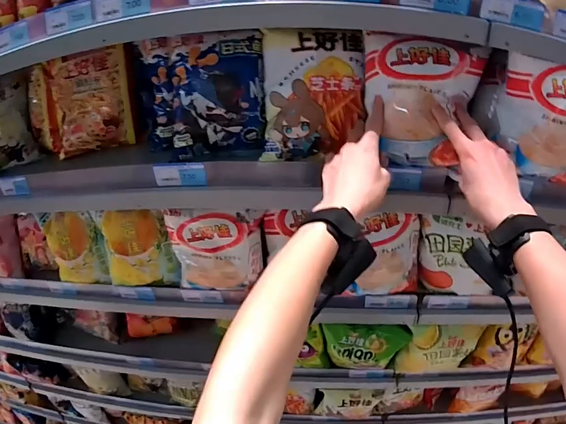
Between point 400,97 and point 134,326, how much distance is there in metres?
0.776

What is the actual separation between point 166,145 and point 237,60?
195 mm

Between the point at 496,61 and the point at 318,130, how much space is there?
28.2 cm

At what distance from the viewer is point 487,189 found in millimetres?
392

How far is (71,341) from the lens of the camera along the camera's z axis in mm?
937

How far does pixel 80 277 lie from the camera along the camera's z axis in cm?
70.2

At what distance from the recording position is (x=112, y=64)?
595mm

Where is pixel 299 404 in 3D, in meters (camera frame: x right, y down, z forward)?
(0.029, 0.486, 0.935)

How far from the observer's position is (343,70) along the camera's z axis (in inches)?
20.70

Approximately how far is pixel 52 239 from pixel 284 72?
1.638 ft

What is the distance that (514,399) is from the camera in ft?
3.256

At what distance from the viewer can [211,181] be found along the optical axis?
22.04 inches

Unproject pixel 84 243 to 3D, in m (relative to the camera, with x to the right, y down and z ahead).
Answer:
(-0.374, 0.046, 0.678)

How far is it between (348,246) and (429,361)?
1.554 feet

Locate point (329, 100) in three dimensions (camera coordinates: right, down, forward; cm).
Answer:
(5.9, -15.5, 53.4)

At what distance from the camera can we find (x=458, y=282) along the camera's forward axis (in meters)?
0.624

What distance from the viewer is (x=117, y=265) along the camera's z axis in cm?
67.9
